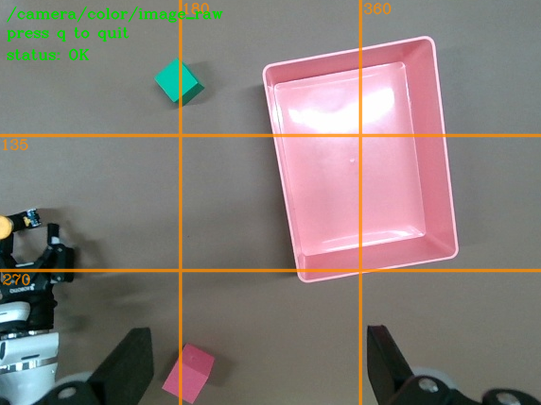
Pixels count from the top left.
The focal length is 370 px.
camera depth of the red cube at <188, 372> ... 626 mm
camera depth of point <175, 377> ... 628 mm
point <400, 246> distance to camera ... 606 mm
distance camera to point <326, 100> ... 600 mm
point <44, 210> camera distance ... 658 mm
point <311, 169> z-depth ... 620 mm
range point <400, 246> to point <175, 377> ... 441 mm
